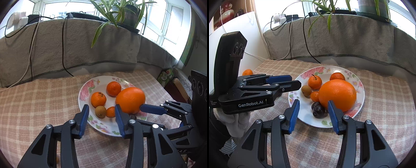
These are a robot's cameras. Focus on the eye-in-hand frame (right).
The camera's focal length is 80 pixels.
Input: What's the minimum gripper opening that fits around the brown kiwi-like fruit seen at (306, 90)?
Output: Maybe 2.4 cm.
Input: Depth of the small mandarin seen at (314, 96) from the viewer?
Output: The camera is 17.9 cm from the small mandarin seen at (314, 96).
